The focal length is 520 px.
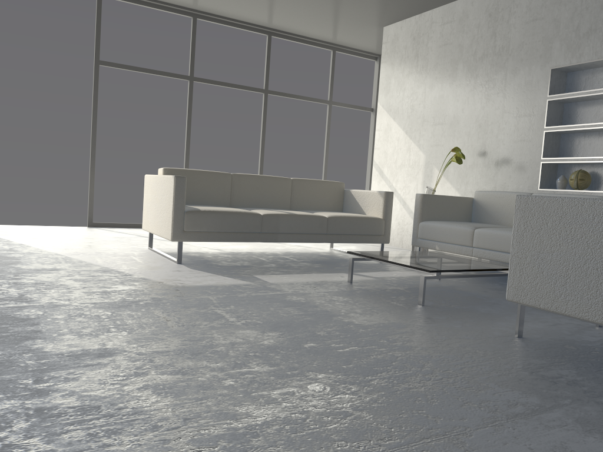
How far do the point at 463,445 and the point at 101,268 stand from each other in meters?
2.53

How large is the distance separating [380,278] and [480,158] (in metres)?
1.97

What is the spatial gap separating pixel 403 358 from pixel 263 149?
5.03 m

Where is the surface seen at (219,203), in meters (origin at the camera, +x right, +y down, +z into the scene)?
(-0.67, -0.18, 4.24)

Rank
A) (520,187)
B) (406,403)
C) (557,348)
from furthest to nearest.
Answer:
(520,187)
(557,348)
(406,403)

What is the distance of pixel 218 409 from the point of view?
1281 mm

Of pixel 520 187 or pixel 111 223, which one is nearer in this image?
pixel 520 187

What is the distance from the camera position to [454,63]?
5.10 metres

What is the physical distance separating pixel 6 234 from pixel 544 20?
15.9 feet

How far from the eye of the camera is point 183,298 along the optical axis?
2490 mm

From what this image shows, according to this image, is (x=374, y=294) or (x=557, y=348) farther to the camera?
(x=374, y=294)

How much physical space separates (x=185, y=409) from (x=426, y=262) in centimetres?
198

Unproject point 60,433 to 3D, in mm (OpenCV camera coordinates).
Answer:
(-513, 442, 1111)

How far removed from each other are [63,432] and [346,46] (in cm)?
659

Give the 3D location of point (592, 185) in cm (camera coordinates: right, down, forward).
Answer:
(229, -32, 412)

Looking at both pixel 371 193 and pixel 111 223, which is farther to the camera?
pixel 111 223

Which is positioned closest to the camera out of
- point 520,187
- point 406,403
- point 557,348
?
point 406,403

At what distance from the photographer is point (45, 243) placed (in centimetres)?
405

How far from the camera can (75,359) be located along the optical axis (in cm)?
156

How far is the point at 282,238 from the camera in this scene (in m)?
3.89

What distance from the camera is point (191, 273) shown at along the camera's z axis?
319 centimetres

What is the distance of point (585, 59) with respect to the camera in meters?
3.97

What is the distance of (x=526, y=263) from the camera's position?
2.08 meters
